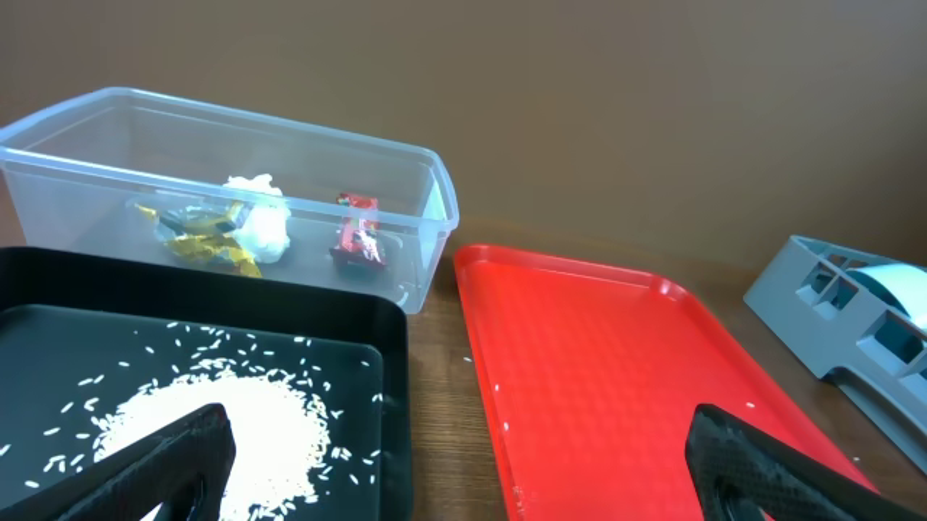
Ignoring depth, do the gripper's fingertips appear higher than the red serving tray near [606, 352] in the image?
no
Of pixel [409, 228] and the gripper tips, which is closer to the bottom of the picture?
the gripper tips
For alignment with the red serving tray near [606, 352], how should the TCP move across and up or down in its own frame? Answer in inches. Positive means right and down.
5.2, 7.7
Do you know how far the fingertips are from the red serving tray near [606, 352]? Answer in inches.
14.6
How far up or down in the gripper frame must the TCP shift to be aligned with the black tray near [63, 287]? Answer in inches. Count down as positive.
3.1
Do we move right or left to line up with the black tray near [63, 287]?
left
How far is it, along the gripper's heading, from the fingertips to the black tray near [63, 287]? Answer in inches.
7.9
